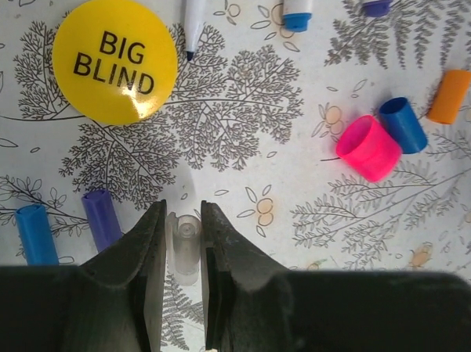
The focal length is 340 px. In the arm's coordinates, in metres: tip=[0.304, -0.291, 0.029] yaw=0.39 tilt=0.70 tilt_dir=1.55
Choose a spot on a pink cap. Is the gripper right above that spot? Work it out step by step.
Pink cap: at (367, 148)
Where the gripper would land: (177, 198)
Offset right in the image ~ 0.099 m
Offset up in the image ~ 0.022 m
Image right, in the arm's axes = (cos(yaw), sin(yaw)) = (cos(0.39), sin(0.39)) = (0.925, 0.380)
Image up, in the arm's axes = (-sin(yaw), cos(yaw)) = (-0.380, 0.925)
Move = offset right * image right + offset up * image up = 0.099 * (0.925, 0.380) + 0.022 * (-0.380, 0.925) = (0.083, 0.058) m
Goal = tip + move = (0.304, -0.291) + (0.083, 0.058) = (0.387, -0.233) m
Length of the move = sqrt(0.083**2 + 0.058**2) = 0.101 m
Lined up (within 0.02 m)? 0.101 >= 0.02, so no
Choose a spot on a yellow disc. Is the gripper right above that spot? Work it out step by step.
Yellow disc: at (114, 46)
Where the gripper would land: (177, 198)
Offset right in the image ~ -0.027 m
Offset up in the image ~ 0.068 m
Image right, in the arm's axes = (cos(yaw), sin(yaw)) = (cos(0.39), sin(0.39)) = (0.925, 0.380)
Image up, in the arm's axes = (-sin(yaw), cos(yaw)) = (-0.380, 0.925)
Move = offset right * image right + offset up * image up = -0.027 * (0.925, 0.380) + 0.068 * (-0.380, 0.925) = (-0.051, 0.053) m
Goal = tip + move = (0.304, -0.291) + (-0.051, 0.053) = (0.253, -0.238) m
Length of the move = sqrt((-0.051)**2 + 0.053**2) = 0.074 m
Lined up (within 0.02 m)? 0.074 >= 0.02, so no
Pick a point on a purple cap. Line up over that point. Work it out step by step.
Purple cap: at (377, 8)
Where the gripper would land: (177, 198)
Offset right in the image ~ 0.100 m
Offset up in the image ~ 0.091 m
Image right, in the arm's axes = (cos(yaw), sin(yaw)) = (cos(0.39), sin(0.39)) = (0.925, 0.380)
Image up, in the arm's axes = (-sin(yaw), cos(yaw)) = (-0.380, 0.925)
Move = offset right * image right + offset up * image up = 0.100 * (0.925, 0.380) + 0.091 * (-0.380, 0.925) = (0.058, 0.122) m
Goal = tip + move = (0.304, -0.291) + (0.058, 0.122) = (0.362, -0.169) m
Length of the move = sqrt(0.058**2 + 0.122**2) = 0.135 m
Lined up before moving (within 0.02 m)? 0.135 >= 0.02, so no
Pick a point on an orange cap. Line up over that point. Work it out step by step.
Orange cap: at (453, 90)
Where the gripper would land: (177, 198)
Offset right in the image ~ 0.162 m
Offset up in the image ~ 0.052 m
Image right, in the arm's axes = (cos(yaw), sin(yaw)) = (cos(0.39), sin(0.39)) = (0.925, 0.380)
Image up, in the arm's axes = (-sin(yaw), cos(yaw)) = (-0.380, 0.925)
Move = offset right * image right + offset up * image up = 0.162 * (0.925, 0.380) + 0.052 * (-0.380, 0.925) = (0.130, 0.110) m
Goal = tip + move = (0.304, -0.291) + (0.130, 0.110) = (0.434, -0.181) m
Length of the move = sqrt(0.130**2 + 0.110**2) = 0.170 m
Lined up before moving (within 0.02 m)? 0.170 >= 0.02, so no
